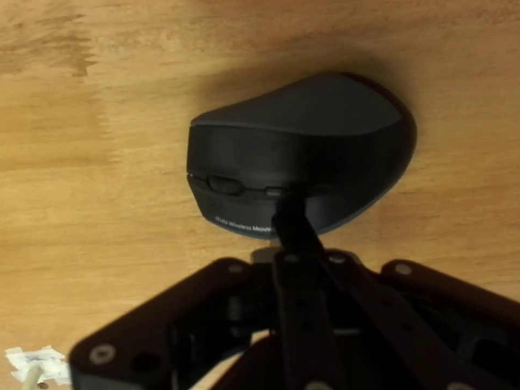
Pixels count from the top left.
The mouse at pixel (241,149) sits 16.0 cm from the camera.
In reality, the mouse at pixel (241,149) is 6.3 cm wide.
